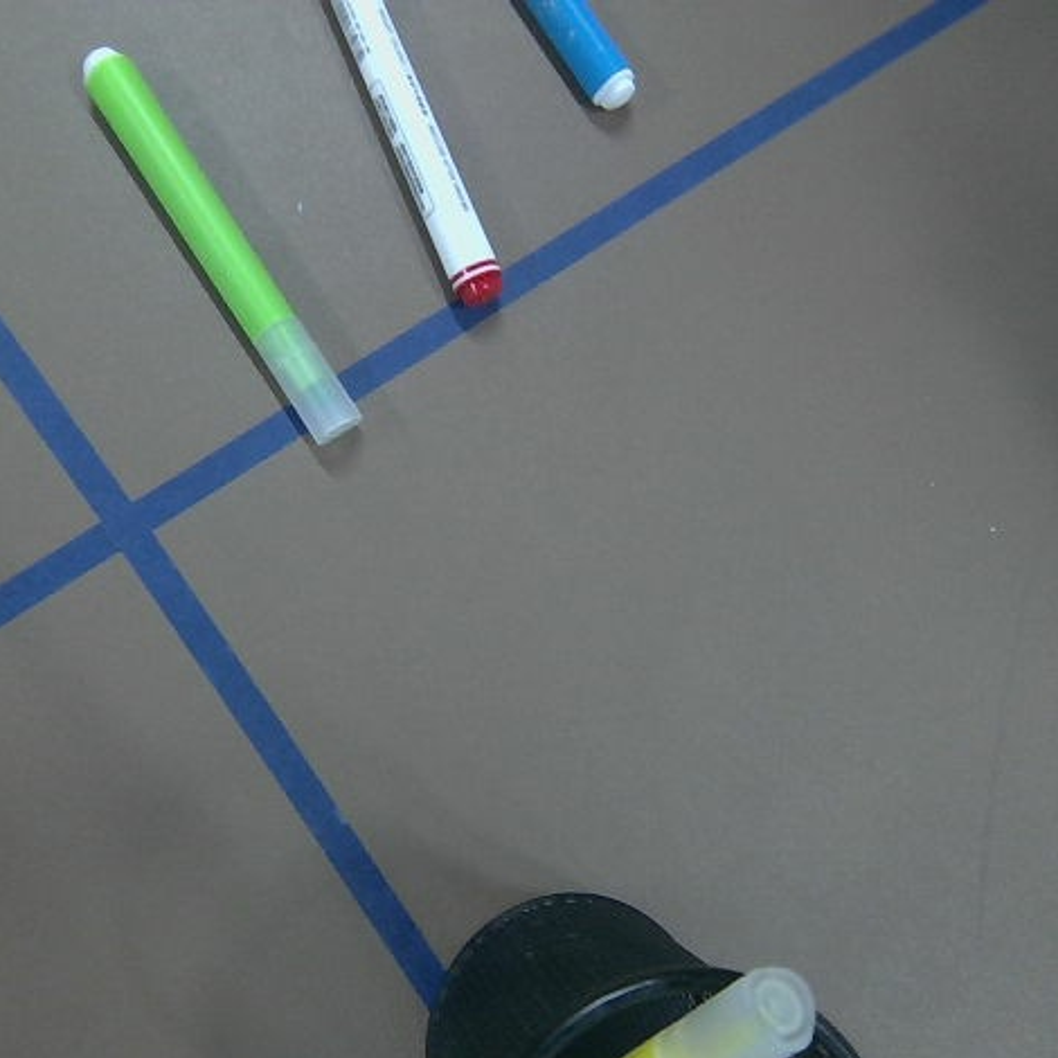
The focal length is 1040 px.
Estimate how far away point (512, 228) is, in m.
0.329
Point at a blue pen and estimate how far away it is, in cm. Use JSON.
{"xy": [588, 50], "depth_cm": 32.8}
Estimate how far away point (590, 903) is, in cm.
29.9
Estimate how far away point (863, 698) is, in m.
0.326
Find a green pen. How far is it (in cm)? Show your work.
Position in the image: (118, 88)
Edges: (92, 50), (341, 431)
Apparent size = sqrt((341 - 92)^2 + (431 - 50)^2) = 455 px
Real size: about 13.3 cm
Distance from the camera = focal length * real size / apparent size = 1040 * 13.3 / 455 = 30.4 cm
